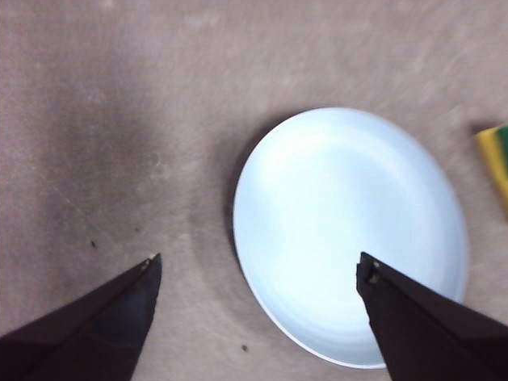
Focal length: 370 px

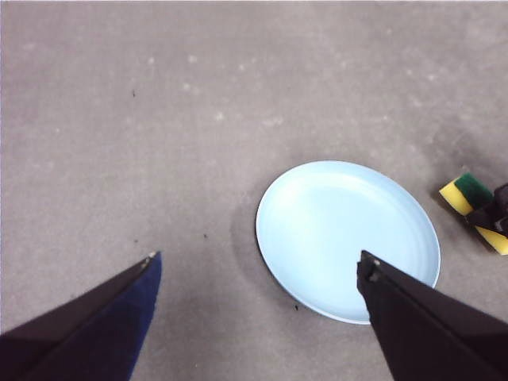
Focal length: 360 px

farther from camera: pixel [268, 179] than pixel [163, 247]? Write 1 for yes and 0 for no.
1
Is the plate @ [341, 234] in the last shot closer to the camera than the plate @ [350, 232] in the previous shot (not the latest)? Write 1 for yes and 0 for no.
0
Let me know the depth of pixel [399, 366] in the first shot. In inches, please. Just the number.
4.0
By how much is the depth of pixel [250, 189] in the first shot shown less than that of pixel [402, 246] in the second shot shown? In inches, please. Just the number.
4.8
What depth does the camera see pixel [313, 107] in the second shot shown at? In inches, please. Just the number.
21.8
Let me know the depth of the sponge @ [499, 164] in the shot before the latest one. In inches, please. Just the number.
14.3
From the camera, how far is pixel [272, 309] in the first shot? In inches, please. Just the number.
10.3
